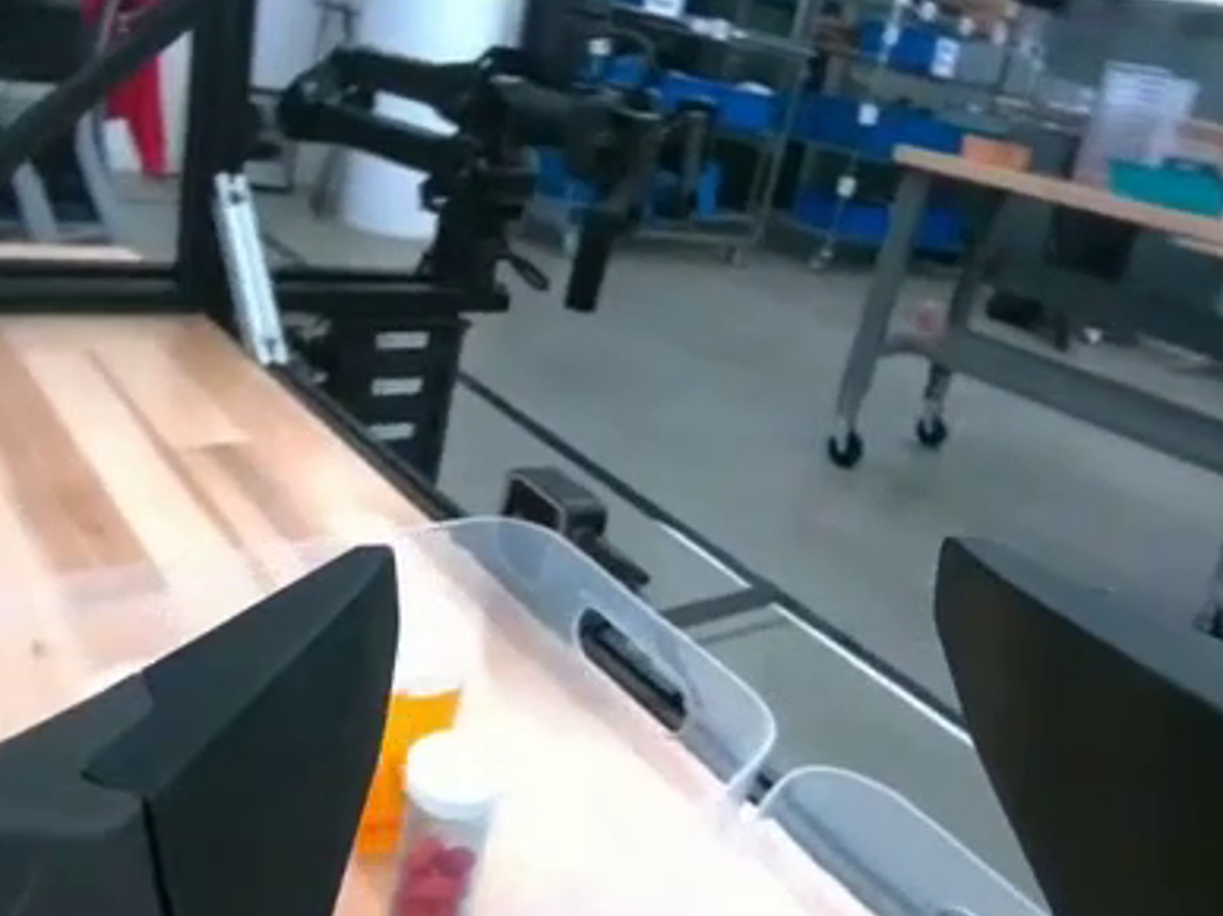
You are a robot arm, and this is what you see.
For the white cap near x=450, y=778, the width is 1.0 inches.
The white cap near x=450, y=778 has a depth from the camera of 10.9 inches.
